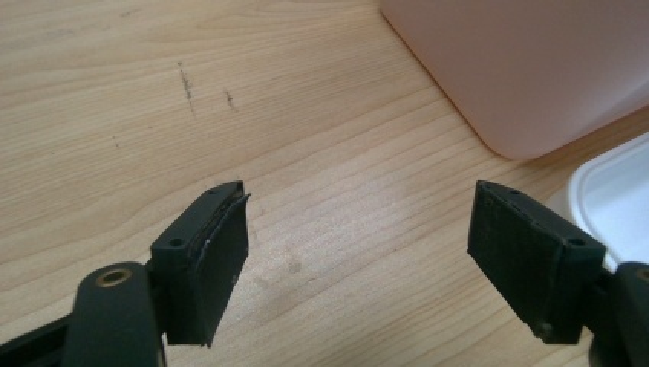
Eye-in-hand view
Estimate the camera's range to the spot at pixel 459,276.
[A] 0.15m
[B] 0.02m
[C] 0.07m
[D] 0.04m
A
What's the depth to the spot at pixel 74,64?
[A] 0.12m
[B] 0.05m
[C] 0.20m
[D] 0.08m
C
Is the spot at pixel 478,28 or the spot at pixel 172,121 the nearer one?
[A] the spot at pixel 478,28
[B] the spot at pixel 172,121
A
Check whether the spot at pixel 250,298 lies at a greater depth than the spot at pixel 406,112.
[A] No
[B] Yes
A
